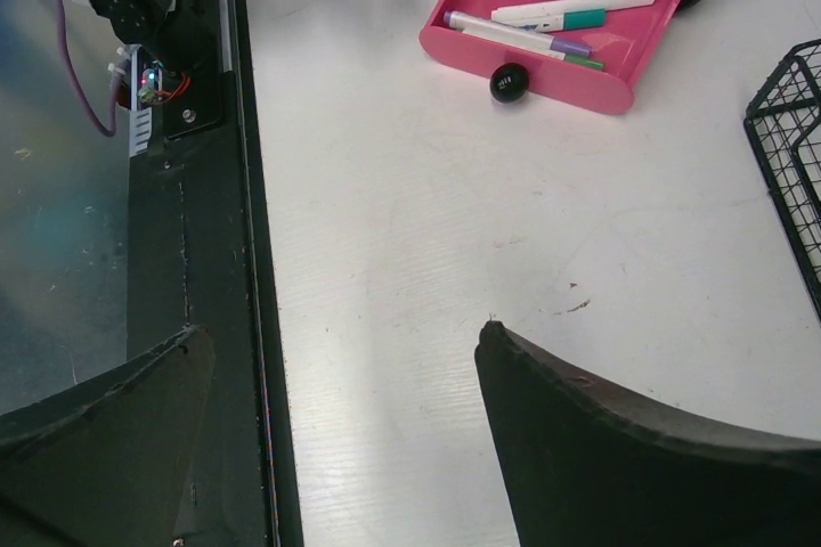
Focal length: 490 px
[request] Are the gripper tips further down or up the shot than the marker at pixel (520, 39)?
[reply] down
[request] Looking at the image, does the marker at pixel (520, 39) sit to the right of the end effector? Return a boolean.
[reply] true
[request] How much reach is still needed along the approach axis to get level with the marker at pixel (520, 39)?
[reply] 0.320m
